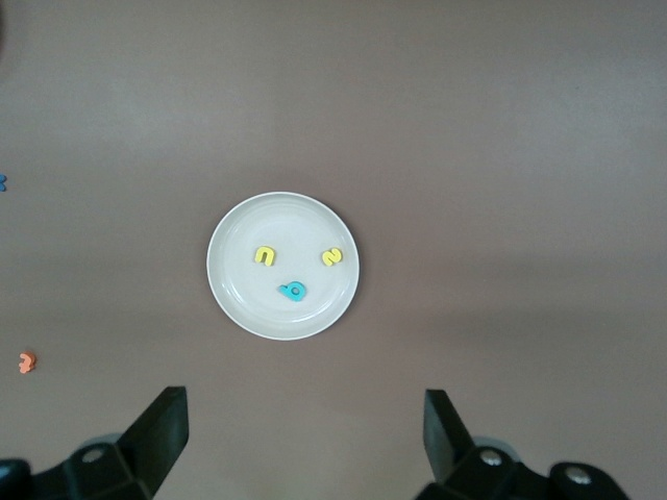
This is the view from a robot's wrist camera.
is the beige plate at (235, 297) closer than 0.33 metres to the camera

no

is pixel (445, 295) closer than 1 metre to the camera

yes

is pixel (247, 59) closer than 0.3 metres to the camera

no

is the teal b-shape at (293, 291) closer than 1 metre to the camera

yes

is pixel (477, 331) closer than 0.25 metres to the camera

no

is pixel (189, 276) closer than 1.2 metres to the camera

yes

